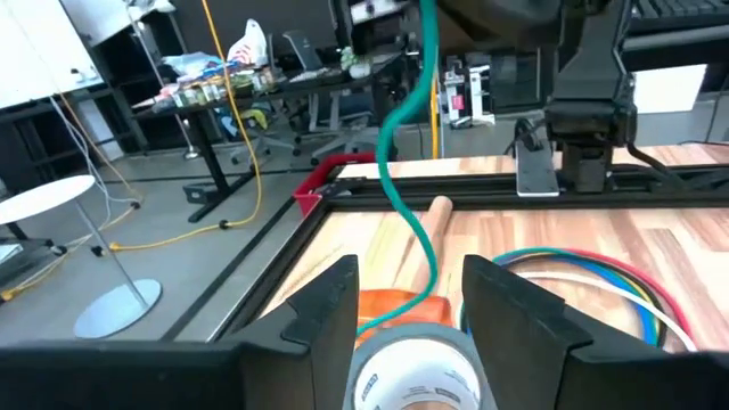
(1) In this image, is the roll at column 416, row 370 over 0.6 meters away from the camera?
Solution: No
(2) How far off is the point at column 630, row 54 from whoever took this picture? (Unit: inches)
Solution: 27.1 inches
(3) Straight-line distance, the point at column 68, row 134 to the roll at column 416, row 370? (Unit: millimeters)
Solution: 4814 millimeters
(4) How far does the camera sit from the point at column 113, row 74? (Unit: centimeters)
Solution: 404.4 centimeters
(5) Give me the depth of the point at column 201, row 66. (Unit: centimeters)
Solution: 221.9 centimeters
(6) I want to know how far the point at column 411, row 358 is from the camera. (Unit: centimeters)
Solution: 25.9 centimeters
